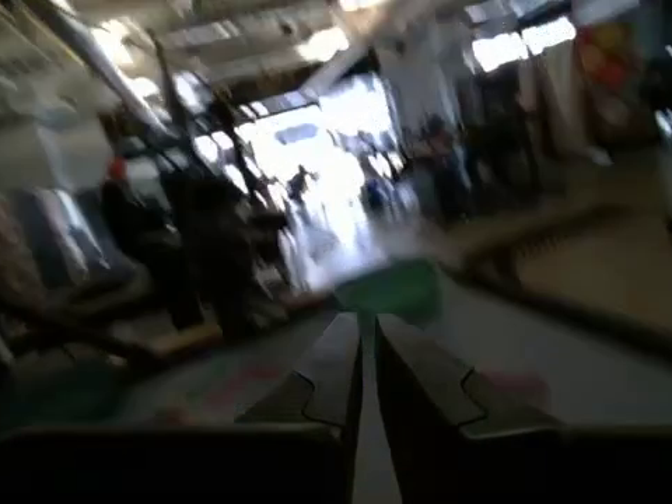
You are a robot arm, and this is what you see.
Input: Give me the depth of the spot at (277,161). Roughly is fine.
Output: 4.4 m
Input: Give me the depth of the spot at (331,233). Roughly is fine.
Output: 4.2 m
Input: Give me the depth of the spot at (430,228). Roughly is fine.
Output: 4.1 m
Input: Give me the depth of the spot at (226,62). Roughly is fine.
Output: 4.2 m
Input: Give me the depth of the spot at (534,198). Roughly is fine.
Output: 4.1 m
Input: Give me the depth of the spot at (563,52). Roughly is fine.
Output: 3.7 m
Input: Estimate how far from the lens the spot at (101,104) is. Roughly is fine.
Output: 4.0 m
